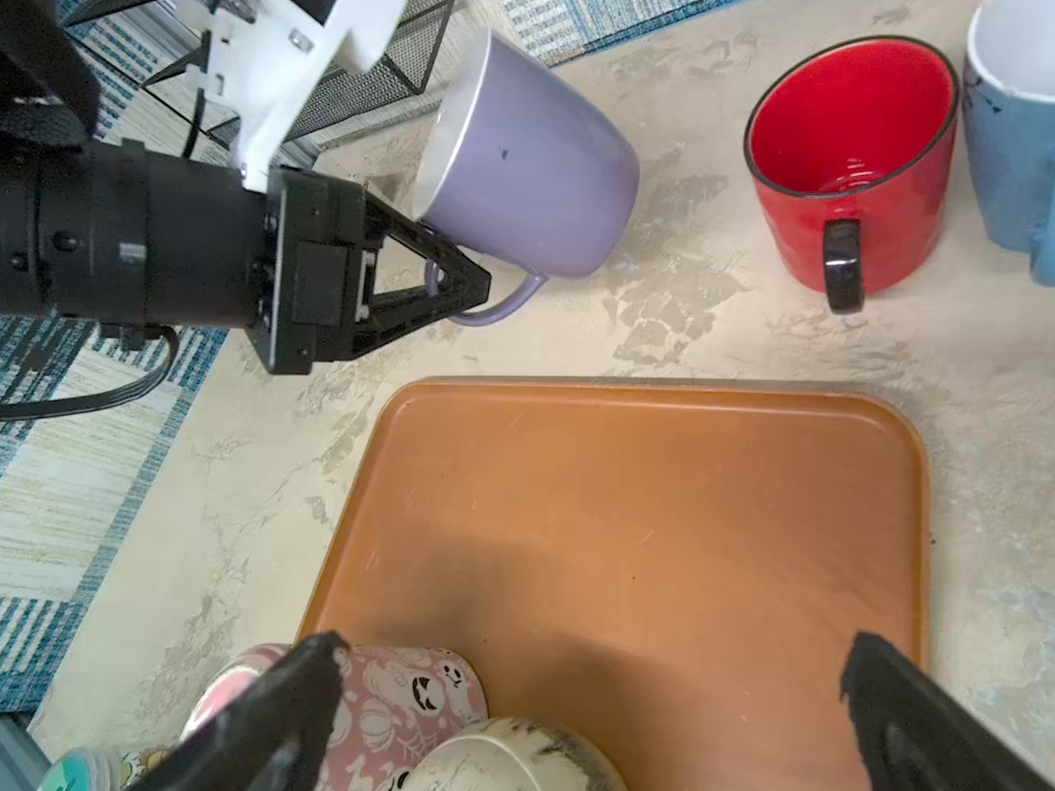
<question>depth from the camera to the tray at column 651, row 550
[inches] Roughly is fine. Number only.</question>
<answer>11</answer>
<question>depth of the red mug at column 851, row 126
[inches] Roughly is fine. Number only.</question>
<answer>11</answer>
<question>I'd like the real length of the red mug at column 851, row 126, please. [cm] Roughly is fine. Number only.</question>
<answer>11</answer>
